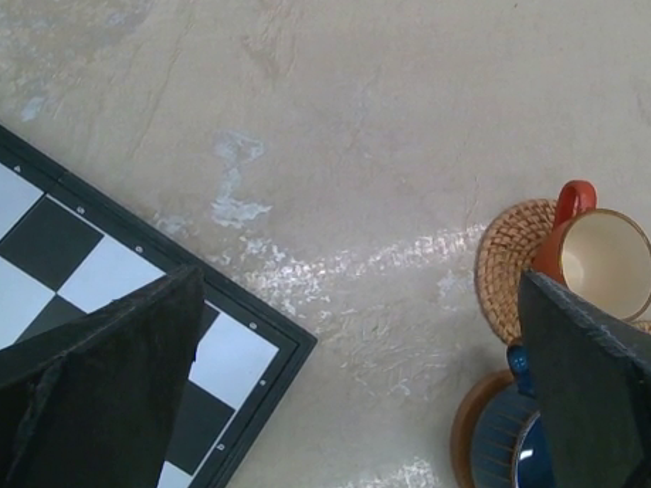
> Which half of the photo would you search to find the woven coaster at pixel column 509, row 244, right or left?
right
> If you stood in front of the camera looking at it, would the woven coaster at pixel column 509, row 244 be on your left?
yes
